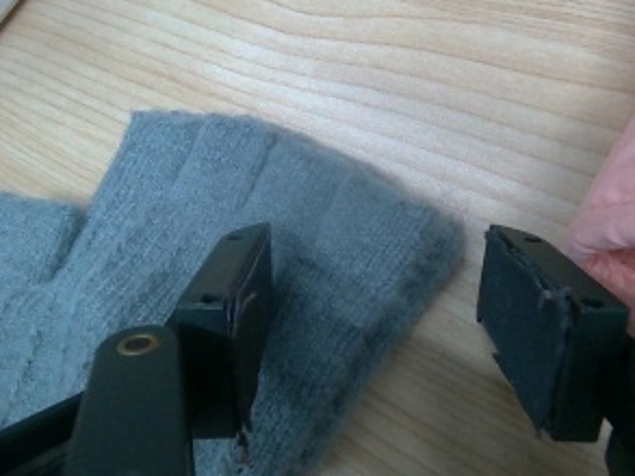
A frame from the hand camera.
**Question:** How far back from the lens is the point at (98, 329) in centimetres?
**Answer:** 10.1

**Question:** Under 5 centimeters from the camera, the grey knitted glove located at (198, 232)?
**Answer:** No

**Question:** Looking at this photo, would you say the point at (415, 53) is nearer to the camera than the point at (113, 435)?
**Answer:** No

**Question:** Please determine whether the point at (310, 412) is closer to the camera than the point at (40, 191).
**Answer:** Yes

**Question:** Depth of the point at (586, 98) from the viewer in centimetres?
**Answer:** 11.9

